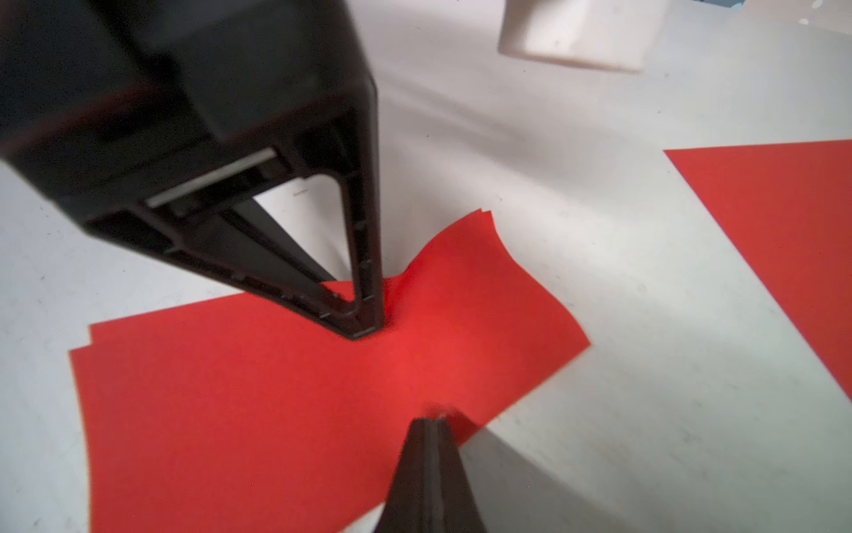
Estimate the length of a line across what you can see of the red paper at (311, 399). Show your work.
Actual size ≈ 17.3 cm
Edge pixels: (89, 465), (575, 321)
Size in the image = √((575 − 89)² + (465 − 321)²) = 507 px
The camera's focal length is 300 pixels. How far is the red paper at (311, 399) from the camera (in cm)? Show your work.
Depth = focal length × actual size / size in the image = 300 × 17.3 / 507 = 10.2 cm
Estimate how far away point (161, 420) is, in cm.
10.2
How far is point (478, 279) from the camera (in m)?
0.128
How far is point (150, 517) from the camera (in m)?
0.088
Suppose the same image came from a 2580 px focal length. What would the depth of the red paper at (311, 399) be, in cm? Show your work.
Depth = focal length × actual size / size in the image = 2580 × 17.3 / 507 = 88.0 cm
